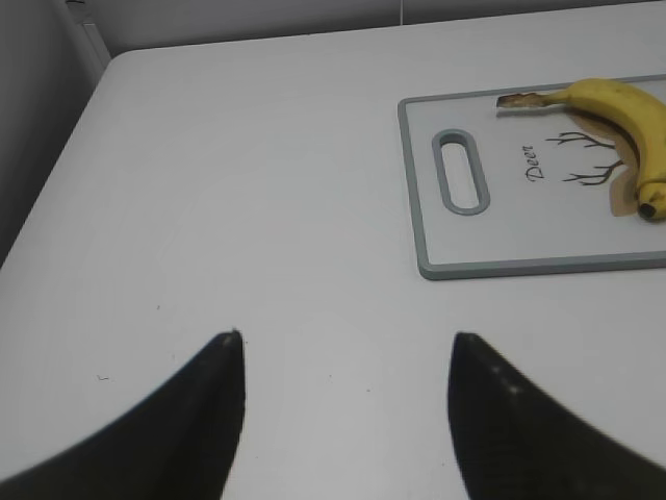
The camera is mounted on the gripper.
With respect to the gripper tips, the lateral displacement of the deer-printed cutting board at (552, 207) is 6.9 inches to the right.
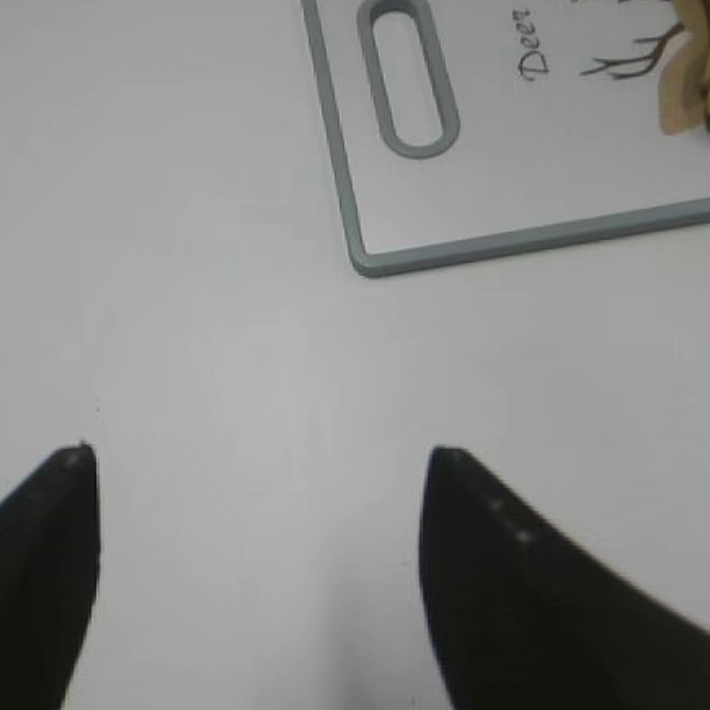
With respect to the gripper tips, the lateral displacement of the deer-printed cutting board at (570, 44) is 6.5 inches to the right.
